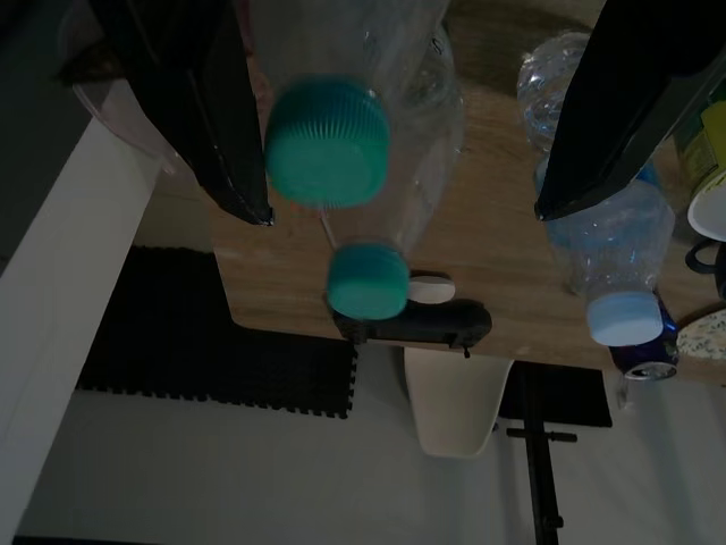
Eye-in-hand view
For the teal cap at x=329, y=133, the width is 2.7 centimeters.
